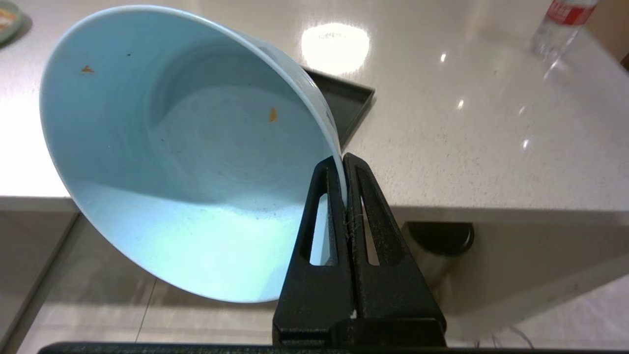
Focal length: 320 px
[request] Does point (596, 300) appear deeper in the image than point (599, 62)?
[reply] Yes.
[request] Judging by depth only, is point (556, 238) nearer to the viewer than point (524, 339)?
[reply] Yes.
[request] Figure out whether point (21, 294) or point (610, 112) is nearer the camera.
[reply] point (610, 112)
